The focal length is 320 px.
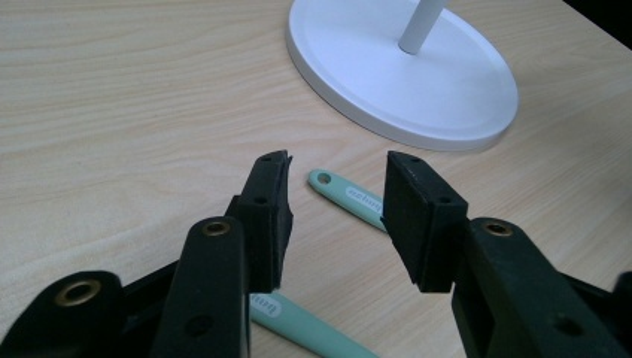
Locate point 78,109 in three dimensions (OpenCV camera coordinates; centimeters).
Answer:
(-13.0, -3.8, 17.6)

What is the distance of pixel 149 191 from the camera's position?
0.161m

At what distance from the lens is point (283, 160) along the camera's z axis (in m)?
0.102

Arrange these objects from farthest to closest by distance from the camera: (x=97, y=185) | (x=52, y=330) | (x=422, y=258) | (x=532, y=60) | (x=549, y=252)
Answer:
(x=532, y=60)
(x=549, y=252)
(x=97, y=185)
(x=422, y=258)
(x=52, y=330)

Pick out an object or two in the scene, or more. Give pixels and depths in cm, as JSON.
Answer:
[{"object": "brush handle", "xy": [298, 328], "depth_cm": 13.7}, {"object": "spatula handle", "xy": [346, 196], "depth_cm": 18.0}]

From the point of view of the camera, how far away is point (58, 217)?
144 millimetres

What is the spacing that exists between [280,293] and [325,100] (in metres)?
0.137

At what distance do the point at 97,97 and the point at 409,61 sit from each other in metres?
0.224

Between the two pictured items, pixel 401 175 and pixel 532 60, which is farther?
pixel 532 60

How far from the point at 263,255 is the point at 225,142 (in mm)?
123

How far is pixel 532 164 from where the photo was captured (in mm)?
252

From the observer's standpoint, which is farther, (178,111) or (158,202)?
(178,111)

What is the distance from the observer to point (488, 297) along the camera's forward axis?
0.062 metres

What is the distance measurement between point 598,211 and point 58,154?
0.354 metres

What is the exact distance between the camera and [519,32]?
38.7 cm

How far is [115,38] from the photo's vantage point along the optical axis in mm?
213

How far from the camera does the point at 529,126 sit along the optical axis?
0.281m

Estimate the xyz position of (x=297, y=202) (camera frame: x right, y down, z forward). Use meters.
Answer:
(-0.009, 0.013, 0.179)
